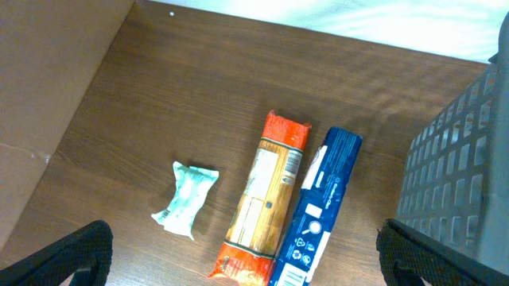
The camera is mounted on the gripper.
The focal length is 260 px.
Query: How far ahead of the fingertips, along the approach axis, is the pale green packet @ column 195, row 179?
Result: Depth-wise, along the approach, the pale green packet @ column 195, row 179 lies in front of the fingers by 30.5 cm.
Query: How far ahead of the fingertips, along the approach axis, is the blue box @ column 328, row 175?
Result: Depth-wise, along the approach, the blue box @ column 328, row 175 lies in front of the fingers by 25.8 cm.
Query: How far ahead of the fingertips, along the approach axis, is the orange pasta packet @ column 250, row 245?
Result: Depth-wise, along the approach, the orange pasta packet @ column 250, row 245 lies in front of the fingers by 22.4 cm.
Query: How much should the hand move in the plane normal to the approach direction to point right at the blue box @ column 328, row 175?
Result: To line the gripper up with the blue box @ column 328, row 175 in its own frame, it should move 11.0 cm right and 14.4 cm down.
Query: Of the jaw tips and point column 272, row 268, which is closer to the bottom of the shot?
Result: Point column 272, row 268 is nearer the bottom of the shot than the jaw tips.
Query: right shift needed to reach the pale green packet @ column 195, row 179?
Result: no
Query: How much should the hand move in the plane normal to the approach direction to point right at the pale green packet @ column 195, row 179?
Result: The sideways and vertical offset from the gripper's axis to the pale green packet @ column 195, row 179 is 10.4 cm left and 18.1 cm down.
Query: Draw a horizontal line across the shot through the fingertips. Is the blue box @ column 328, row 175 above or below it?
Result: The blue box @ column 328, row 175 appears above the fingertips in the shot.
